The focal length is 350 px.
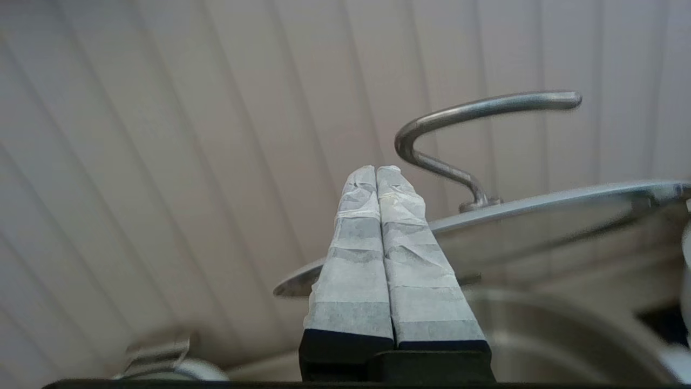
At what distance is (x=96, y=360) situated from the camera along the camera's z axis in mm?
559

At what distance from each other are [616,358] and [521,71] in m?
0.329

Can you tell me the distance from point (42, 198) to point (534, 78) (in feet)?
2.071

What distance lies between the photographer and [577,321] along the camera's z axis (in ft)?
1.257

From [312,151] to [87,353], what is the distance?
0.492 metres

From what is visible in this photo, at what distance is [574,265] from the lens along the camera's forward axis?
54.3 centimetres

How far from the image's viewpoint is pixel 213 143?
0.429 m

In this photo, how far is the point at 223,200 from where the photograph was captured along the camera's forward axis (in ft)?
1.513

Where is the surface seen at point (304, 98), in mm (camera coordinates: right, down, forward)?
(-50, -119, 414)

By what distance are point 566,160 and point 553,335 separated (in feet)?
0.752

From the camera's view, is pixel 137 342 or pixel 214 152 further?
pixel 137 342

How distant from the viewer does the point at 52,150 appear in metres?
0.417

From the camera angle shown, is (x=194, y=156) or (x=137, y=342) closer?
(x=194, y=156)

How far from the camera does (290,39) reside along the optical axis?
1.268 ft

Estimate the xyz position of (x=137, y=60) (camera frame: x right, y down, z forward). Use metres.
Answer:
(-0.230, -0.153, 0.385)

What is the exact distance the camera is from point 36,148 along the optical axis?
415mm
